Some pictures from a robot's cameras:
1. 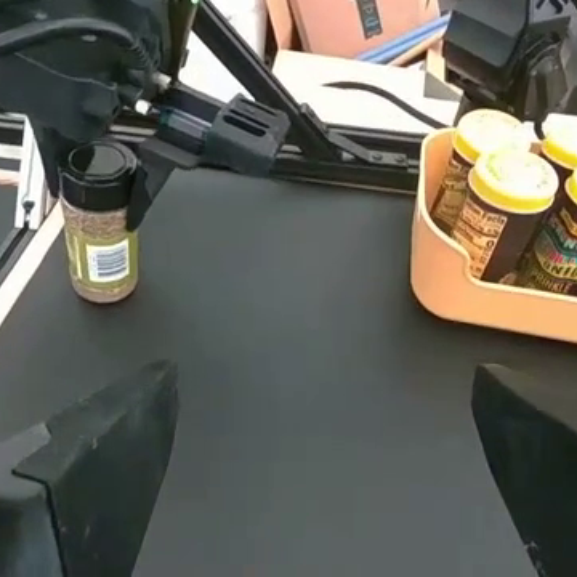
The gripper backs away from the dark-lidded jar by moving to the right.
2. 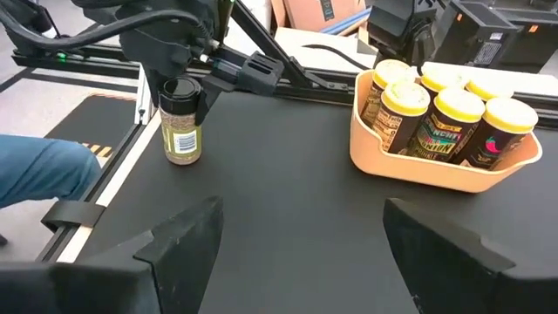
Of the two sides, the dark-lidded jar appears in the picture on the left.
